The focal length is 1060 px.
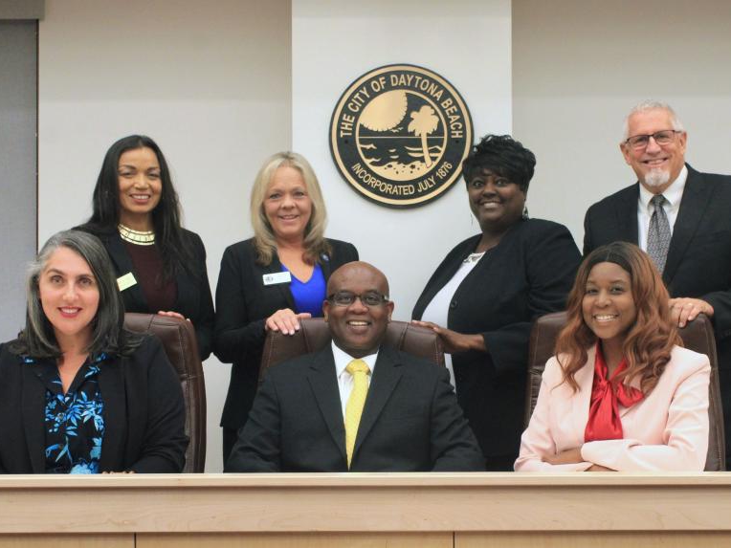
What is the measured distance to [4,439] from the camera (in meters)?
2.84

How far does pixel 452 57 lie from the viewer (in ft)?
14.5

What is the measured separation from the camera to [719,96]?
16.0 ft

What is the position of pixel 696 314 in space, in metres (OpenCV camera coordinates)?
(0.96, 0.12, 3.06)

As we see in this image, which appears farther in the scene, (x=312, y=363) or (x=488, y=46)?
(x=488, y=46)

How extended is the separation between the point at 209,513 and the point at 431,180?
2.43 metres

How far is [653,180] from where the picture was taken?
11.1ft

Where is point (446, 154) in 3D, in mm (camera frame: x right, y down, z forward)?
(335, -495, 4395)

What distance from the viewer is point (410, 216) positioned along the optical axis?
14.5 ft

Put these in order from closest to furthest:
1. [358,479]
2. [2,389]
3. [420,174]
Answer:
[358,479]
[2,389]
[420,174]

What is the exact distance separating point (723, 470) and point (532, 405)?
58 cm

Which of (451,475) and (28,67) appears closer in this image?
(451,475)

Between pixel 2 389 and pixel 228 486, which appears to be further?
pixel 2 389

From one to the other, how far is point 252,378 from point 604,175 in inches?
85.3

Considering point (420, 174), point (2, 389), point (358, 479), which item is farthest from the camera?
point (420, 174)

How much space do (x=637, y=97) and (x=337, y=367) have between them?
8.06 feet

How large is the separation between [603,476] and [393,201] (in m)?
2.36

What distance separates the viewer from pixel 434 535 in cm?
220

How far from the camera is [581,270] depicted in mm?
3040

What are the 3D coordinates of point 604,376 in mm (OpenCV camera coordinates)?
(665, 285, 2954)

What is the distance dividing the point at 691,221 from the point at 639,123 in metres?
0.36

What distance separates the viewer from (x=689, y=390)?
2.82m

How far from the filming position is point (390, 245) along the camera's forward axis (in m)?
4.43
